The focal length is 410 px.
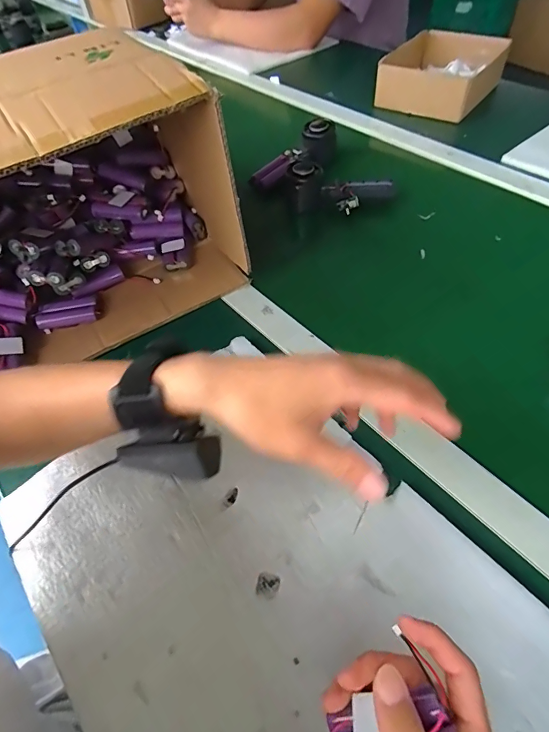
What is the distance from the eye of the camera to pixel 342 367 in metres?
0.24

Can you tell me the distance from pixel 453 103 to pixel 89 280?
0.68m

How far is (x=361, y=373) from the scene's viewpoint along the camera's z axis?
9.59 inches

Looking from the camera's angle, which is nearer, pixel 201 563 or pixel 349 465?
pixel 349 465

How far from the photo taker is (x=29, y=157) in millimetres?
310

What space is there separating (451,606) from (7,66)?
65.6 cm

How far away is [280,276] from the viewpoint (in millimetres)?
620

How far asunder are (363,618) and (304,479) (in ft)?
0.35

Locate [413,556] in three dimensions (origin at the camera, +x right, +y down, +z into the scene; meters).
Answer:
(0.106, 0.146, 0.312)

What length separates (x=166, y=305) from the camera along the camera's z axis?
50.0 cm

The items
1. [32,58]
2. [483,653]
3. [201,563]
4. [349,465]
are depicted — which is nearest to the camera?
[349,465]

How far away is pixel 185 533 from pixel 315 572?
0.358ft

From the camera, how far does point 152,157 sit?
1.730 ft

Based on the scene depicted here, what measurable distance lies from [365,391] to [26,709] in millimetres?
310

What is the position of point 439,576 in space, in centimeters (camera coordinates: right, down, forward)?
(12.2, 15.6, 30.3)

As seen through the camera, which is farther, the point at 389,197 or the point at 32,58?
the point at 389,197

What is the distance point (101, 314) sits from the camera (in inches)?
19.43

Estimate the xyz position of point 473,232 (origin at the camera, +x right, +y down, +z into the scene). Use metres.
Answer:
(0.270, -0.181, 0.552)

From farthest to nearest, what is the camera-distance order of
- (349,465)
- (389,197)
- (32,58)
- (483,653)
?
1. (389,197)
2. (32,58)
3. (483,653)
4. (349,465)

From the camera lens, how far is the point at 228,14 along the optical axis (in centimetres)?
97.3

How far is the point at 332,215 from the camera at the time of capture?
1.948ft

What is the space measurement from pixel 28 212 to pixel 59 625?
43.8 cm

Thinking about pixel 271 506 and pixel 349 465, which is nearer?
pixel 349 465
